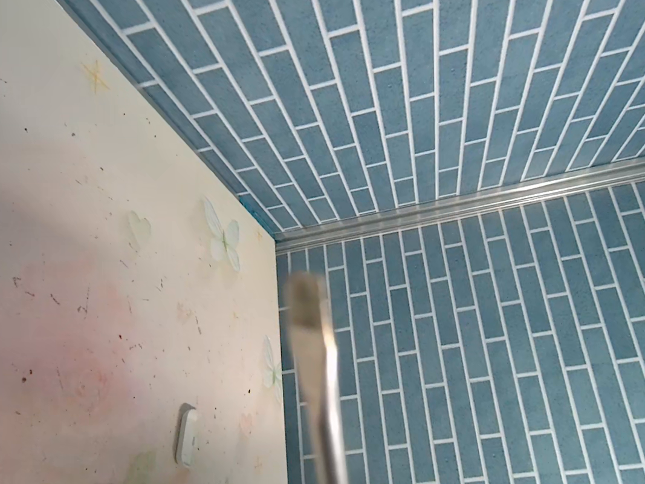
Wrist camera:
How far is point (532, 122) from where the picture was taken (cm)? 62.5 cm
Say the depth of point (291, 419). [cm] 75.4 cm
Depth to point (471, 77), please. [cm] 53.8 cm
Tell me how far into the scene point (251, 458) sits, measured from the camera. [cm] 56.3 cm
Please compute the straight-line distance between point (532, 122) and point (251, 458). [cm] 63.0 cm
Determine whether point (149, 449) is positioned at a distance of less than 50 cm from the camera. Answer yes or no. yes
